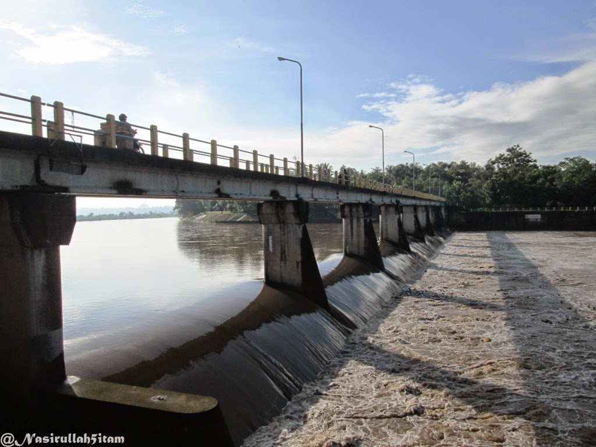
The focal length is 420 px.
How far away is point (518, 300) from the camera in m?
24.3

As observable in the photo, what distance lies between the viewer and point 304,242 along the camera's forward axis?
2248cm

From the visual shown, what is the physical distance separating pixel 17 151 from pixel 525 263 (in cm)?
4089

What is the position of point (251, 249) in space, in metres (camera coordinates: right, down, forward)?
(-5.48, 3.14, 50.16)

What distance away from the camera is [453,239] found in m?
71.6

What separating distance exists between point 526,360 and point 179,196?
1401 cm

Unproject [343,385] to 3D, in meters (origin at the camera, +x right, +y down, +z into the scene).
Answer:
(1.47, 5.19, 13.59)

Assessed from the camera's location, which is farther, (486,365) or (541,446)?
(486,365)

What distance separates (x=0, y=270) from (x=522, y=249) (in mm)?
53671

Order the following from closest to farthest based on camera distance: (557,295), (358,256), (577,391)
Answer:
(577,391)
(557,295)
(358,256)

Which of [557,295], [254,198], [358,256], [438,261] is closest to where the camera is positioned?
[254,198]

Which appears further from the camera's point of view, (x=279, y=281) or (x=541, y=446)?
(x=279, y=281)

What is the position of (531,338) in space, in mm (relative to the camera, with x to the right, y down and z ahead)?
(9766, 4804, 17688)

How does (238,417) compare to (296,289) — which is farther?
(296,289)

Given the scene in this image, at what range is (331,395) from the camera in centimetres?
1284

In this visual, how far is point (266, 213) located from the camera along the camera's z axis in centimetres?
2327

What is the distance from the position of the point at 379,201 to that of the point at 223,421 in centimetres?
3613

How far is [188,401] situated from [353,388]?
6869 millimetres

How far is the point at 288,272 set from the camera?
22.4m

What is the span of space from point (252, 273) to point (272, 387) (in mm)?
20210

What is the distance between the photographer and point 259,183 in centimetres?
2116

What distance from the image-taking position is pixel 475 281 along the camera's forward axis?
3089 centimetres

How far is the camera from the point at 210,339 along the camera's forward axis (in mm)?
14250
